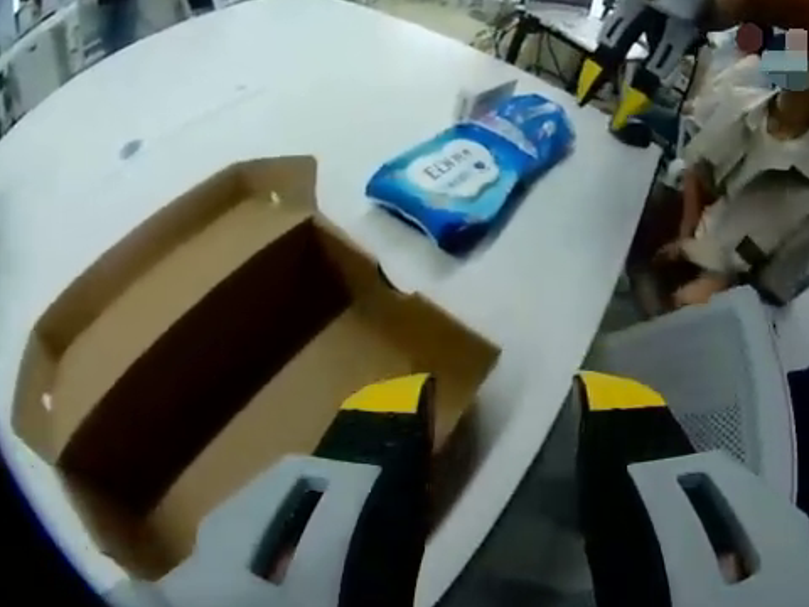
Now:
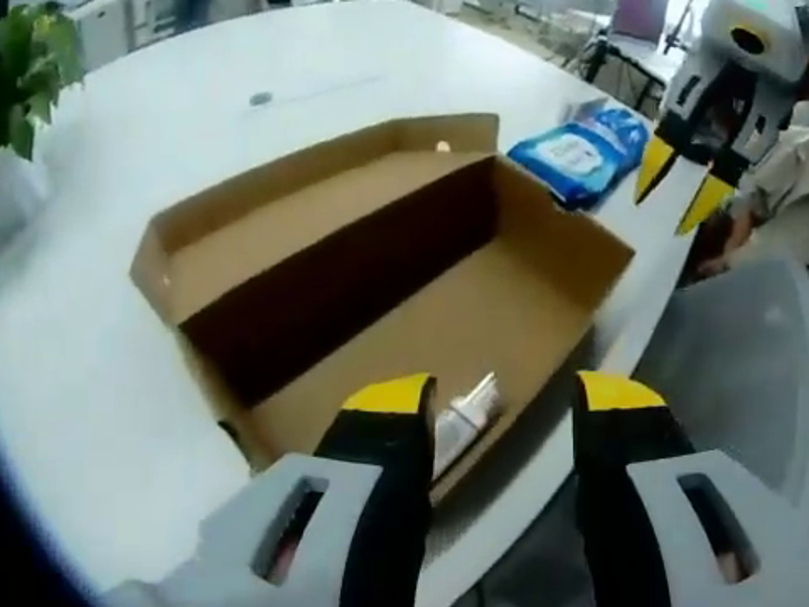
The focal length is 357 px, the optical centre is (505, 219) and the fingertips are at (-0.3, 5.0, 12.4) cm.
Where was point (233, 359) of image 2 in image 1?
[114, 474]
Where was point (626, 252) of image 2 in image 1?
[484, 345]
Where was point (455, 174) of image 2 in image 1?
[277, 243]
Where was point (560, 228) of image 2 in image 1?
[396, 310]
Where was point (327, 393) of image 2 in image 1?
[211, 489]
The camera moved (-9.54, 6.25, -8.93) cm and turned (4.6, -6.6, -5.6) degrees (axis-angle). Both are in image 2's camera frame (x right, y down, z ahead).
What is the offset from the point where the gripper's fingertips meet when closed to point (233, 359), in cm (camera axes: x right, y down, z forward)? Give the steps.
Match in image 1: (114, 474)
Lens distortion: too large to triangulate
Estimated depth ~ 16.8 cm
Right of the camera ~ -17.7 cm
Down from the camera ~ 9.1 cm
From the fingertips = (right, down, depth) - fingertips = (-17.7, 9.1, 16.8) - (-0.3, 5.0, 12.4) = (-17.4, 4.1, 4.4) cm
Would the fingertips close on that exact spot? no
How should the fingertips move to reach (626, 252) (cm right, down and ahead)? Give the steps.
Match in image 1: (484, 345)
Lens distortion: small
Without the rotation = (484, 345) rotated by (-4.6, 6.6, 5.6) degrees = (511, 377)
Parallax in y = 377 - 252 = 125 px
Pixels from centre = 377 - 219 = 158 px
Depth = (focal length * move down - pixels from centre * move ahead) / parallax = (357 * 6.25 - 158 * (-8.93)) / 125 = (2231.25 - (-1410.94)) / 125 = 3642.19 / 125 = 29.1 cm
Right of the camera ~ 10.3 cm
Down from the camera ~ 2.8 cm
From the fingertips = (right, down, depth) - fingertips = (10.3, 2.8, 29.1) - (-0.3, 5.0, 12.4) = (10.6, -2.2, 16.7) cm
Would the fingertips close on that exact spot? no
